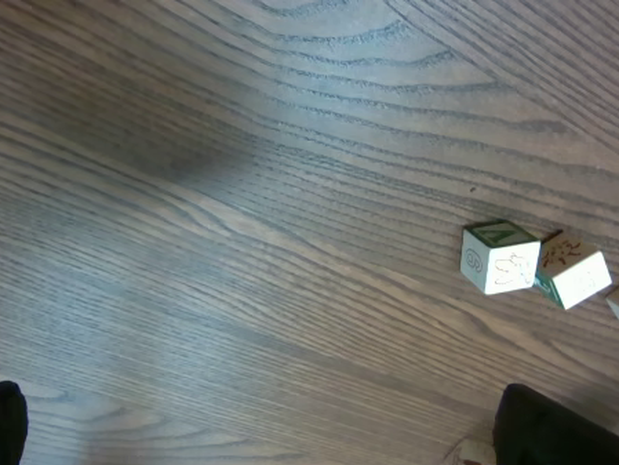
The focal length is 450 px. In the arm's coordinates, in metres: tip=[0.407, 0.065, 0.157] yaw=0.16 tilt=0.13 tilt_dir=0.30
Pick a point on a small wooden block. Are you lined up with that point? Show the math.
Small wooden block: at (572, 278)
Spot straight below the gripper: (216, 184)
Gap right in the image: about 0.206 m
Gap up in the image: about -0.053 m
Image right, in the arm's axes = (cos(yaw), sin(yaw)) = (cos(0.16), sin(0.16)) = (0.987, 0.159)
Image up, in the arm's axes = (-sin(yaw), cos(yaw)) = (-0.159, 0.987)
Move = gap right * image right + gap up * image up = 0.206 * (0.987, 0.159) + (-0.053) * (-0.159, 0.987) = (0.212, -0.020) m
Target = tip + move = (0.407, 0.065) + (0.212, -0.020) = (0.619, 0.045) m
Length of the move = sqrt(0.212^2 + (-0.020)^2) = 0.213 m
Lined up (within 0.02 m)? 0.213 >= 0.02, so no
